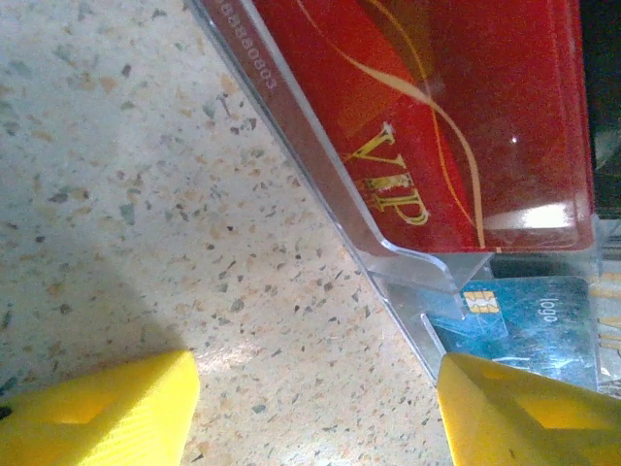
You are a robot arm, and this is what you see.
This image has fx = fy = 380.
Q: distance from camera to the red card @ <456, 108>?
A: 6.4 cm
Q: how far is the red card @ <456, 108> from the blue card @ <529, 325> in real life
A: 7.9 cm
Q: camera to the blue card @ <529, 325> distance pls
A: 11.1 cm
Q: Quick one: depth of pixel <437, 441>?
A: 17.9 cm
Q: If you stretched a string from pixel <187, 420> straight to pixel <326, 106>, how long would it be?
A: 7.8 cm
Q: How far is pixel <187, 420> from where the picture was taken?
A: 8.9 cm
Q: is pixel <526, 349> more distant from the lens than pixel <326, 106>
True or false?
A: True
